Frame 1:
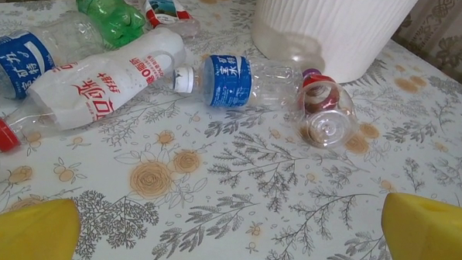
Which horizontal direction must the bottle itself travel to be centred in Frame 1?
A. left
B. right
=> B
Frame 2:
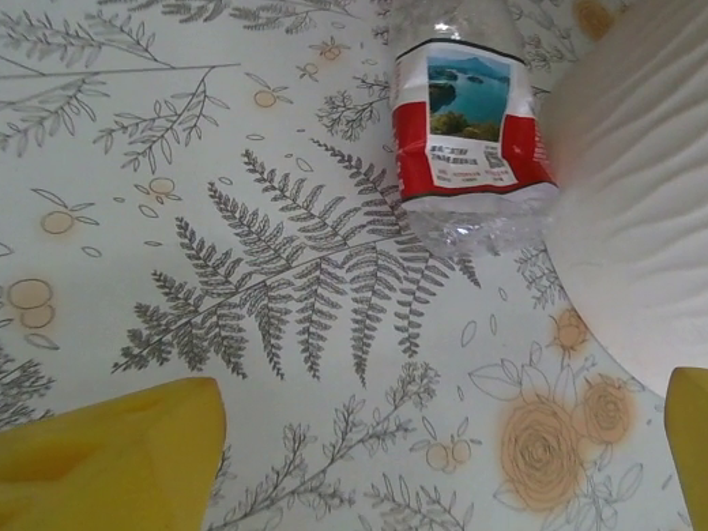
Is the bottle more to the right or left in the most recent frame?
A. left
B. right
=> B
